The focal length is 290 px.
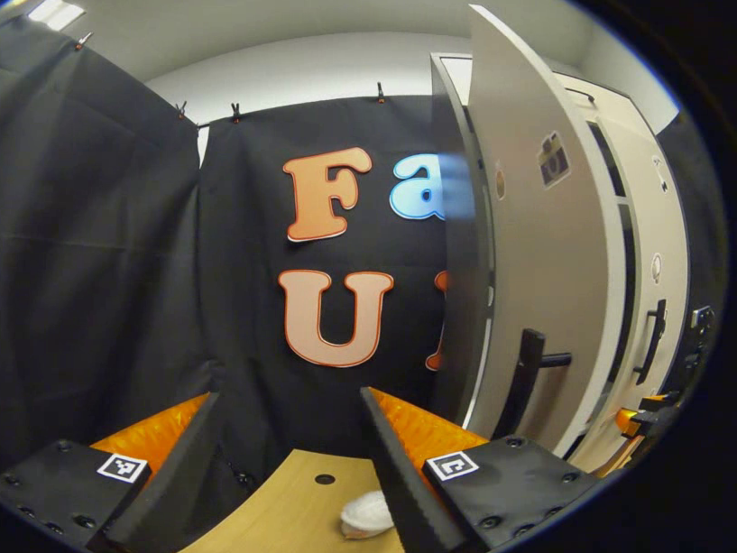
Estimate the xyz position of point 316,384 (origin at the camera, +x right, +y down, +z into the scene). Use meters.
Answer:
(-0.139, 0.369, 0.799)

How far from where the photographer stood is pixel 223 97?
92.2 centimetres

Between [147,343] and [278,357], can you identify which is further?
[278,357]

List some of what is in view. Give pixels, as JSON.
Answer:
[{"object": "white bowl", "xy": [366, 512]}, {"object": "wooden table", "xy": [290, 530]}]

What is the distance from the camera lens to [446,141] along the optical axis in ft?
1.703

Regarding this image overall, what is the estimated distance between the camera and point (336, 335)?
79.9 cm

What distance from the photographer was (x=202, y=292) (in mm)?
815

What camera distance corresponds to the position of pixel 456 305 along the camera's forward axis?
21.47 inches

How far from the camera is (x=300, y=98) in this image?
34.87 inches

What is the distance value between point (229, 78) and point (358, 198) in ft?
3.205

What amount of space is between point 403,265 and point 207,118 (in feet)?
3.319

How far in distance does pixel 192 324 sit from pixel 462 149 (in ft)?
2.904

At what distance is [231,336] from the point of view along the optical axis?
81.3 centimetres

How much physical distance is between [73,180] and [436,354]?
3.341ft

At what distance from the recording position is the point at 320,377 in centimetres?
80.1

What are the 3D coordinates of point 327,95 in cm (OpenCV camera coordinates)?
(-10.6, -77.7, 88.7)

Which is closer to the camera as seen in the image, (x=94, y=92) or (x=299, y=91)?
(x=94, y=92)
